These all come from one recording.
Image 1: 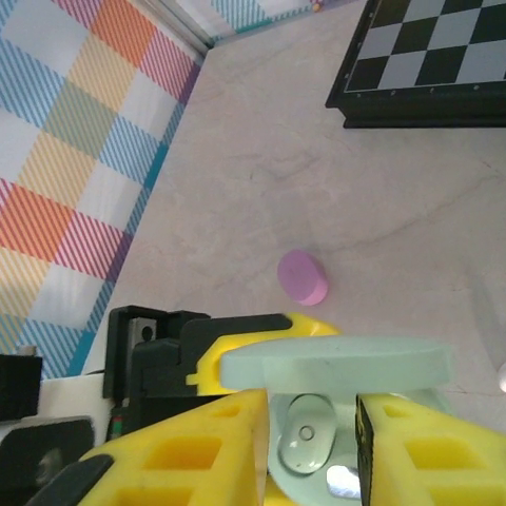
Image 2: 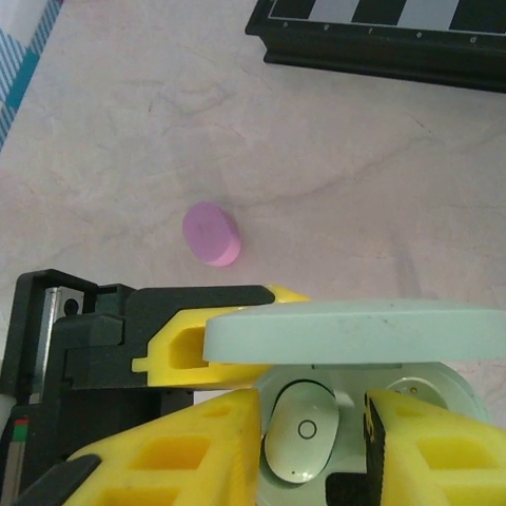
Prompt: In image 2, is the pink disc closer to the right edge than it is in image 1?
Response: no

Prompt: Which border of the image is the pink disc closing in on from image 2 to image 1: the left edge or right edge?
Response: right edge

